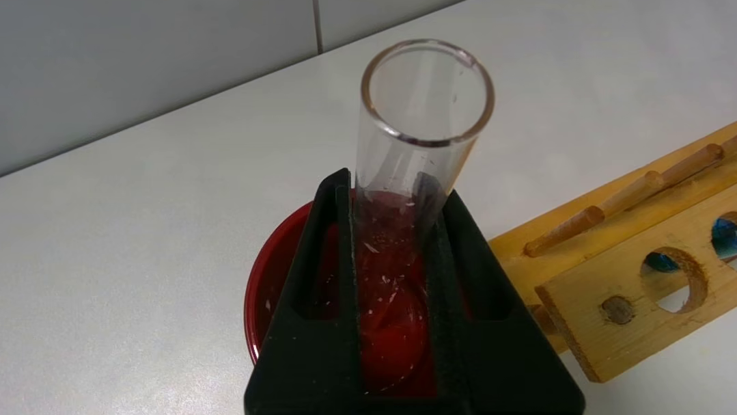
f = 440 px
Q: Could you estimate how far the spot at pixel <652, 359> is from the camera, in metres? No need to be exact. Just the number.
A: 0.23
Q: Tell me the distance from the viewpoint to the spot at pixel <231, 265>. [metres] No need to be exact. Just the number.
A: 0.24
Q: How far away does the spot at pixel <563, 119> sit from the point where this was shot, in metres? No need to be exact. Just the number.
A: 0.28
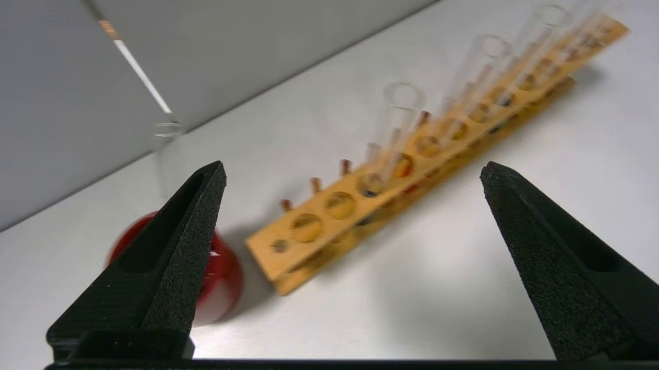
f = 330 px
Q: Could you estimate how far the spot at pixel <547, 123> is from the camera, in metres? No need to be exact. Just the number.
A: 0.38
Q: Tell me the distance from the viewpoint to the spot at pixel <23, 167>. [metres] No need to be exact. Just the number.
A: 0.30
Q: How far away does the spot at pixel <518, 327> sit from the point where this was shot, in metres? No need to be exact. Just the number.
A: 0.29
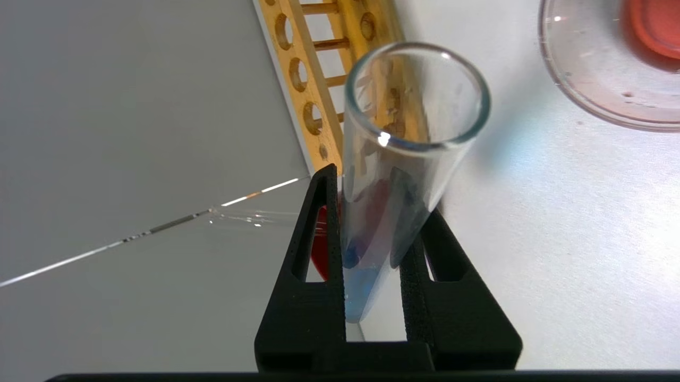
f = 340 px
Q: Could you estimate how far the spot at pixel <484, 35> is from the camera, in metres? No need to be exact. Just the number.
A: 0.20
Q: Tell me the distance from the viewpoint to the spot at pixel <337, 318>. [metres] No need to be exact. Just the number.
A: 0.07
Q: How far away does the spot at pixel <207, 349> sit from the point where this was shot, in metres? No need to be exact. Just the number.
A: 0.38
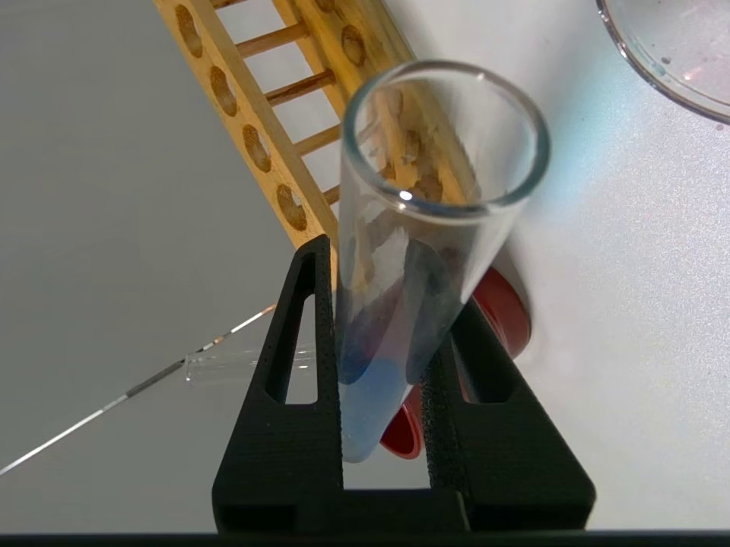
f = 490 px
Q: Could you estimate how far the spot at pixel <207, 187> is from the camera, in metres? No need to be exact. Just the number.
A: 0.40
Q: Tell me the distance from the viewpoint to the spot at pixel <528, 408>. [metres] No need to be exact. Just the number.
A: 0.08
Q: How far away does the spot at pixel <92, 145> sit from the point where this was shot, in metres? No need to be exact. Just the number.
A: 0.37
